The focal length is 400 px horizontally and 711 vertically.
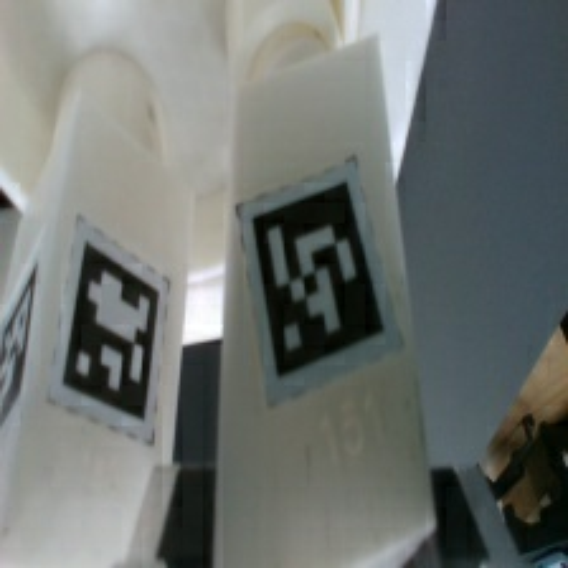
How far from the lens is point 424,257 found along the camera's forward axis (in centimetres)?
21.1

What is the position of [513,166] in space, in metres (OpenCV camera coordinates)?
(0.106, -0.030, 0.189)

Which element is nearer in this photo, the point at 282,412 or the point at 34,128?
the point at 282,412

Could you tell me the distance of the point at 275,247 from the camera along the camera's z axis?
73mm

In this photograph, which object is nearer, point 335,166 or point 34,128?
point 335,166

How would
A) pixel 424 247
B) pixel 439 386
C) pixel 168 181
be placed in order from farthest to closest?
1. pixel 439 386
2. pixel 424 247
3. pixel 168 181

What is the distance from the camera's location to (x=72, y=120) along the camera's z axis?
0.100 meters

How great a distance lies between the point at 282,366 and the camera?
0.066 meters

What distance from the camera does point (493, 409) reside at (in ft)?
1.060

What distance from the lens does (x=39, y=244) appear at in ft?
0.320

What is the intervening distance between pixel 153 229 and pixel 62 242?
0.023 meters

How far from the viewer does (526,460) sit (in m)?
2.666

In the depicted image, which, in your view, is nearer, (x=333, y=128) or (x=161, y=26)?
(x=333, y=128)

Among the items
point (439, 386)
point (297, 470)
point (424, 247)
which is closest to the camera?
point (297, 470)

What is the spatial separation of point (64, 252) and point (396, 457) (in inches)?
3.02

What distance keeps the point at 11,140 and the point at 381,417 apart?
4.21 inches

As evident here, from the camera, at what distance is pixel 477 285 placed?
233mm

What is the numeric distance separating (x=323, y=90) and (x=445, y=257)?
0.496 ft

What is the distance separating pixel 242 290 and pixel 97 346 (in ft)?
0.138

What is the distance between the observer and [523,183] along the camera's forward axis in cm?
19.7

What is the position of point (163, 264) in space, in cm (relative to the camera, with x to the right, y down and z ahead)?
(-3.4, -0.2, 10.9)

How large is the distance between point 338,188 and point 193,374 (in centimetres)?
16.9

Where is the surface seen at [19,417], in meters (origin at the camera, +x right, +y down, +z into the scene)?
(-0.055, 0.016, 0.082)
